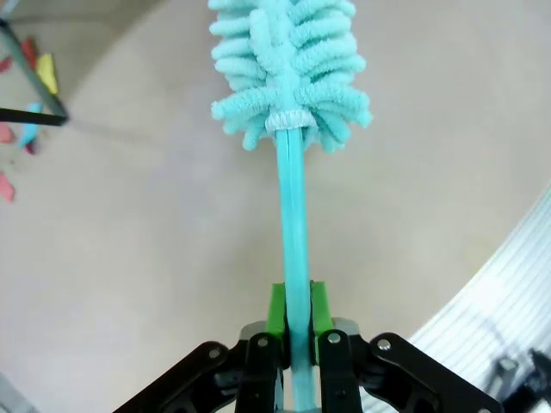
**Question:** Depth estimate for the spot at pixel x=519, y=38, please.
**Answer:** 23.2 centimetres

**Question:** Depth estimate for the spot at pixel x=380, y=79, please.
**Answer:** 24.2 centimetres

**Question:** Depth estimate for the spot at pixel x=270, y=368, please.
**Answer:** 8.9 centimetres

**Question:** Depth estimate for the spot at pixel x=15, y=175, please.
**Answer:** 24.6 centimetres

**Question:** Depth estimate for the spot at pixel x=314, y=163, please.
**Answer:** 25.4 centimetres

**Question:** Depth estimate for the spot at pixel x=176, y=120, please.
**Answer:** 24.5 centimetres

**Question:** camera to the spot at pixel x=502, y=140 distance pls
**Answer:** 25.3 centimetres

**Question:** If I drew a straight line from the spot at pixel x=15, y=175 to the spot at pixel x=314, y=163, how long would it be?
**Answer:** 30.8 centimetres

